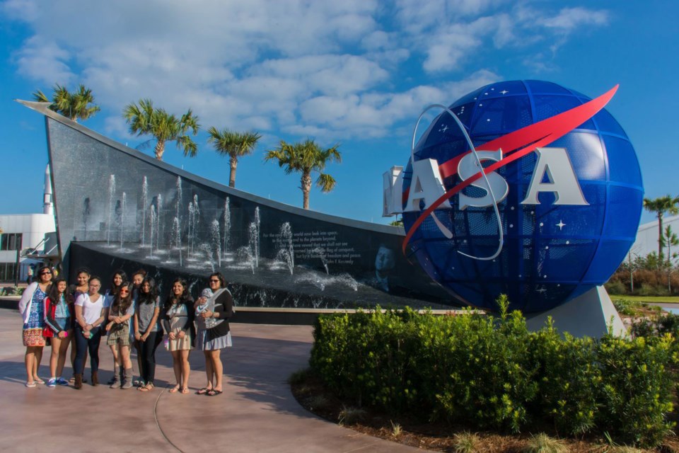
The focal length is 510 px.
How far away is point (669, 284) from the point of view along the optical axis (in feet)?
107

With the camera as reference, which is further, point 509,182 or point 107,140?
point 107,140

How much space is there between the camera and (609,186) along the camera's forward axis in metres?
6.70

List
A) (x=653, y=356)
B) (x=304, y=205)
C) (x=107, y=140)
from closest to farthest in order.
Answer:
(x=653, y=356) < (x=107, y=140) < (x=304, y=205)

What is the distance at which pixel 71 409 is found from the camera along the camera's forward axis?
6.08m

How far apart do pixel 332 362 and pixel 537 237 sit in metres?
3.08

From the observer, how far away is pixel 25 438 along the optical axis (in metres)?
5.01

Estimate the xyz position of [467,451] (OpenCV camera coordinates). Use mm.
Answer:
(1127, 1982, 4469)

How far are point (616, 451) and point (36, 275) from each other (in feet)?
24.4

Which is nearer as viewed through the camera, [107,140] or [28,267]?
[107,140]

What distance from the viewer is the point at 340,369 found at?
6125mm

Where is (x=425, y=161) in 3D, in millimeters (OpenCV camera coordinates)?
(1224, -932, 7211)

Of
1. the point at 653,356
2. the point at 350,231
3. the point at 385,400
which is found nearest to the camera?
the point at 653,356

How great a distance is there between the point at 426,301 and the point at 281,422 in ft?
35.6

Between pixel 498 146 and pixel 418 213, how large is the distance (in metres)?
1.54

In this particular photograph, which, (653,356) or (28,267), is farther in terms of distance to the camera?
(28,267)

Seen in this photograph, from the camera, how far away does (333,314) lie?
777cm

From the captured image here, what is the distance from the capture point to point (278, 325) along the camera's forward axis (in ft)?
53.2

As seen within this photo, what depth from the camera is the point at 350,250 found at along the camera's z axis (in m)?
16.6

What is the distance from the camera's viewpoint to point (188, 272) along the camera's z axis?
18188 mm

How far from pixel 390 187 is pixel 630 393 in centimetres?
541

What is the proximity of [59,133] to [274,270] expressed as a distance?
34.2 feet

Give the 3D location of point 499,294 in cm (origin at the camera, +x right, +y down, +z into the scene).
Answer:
(228, 97, 720)
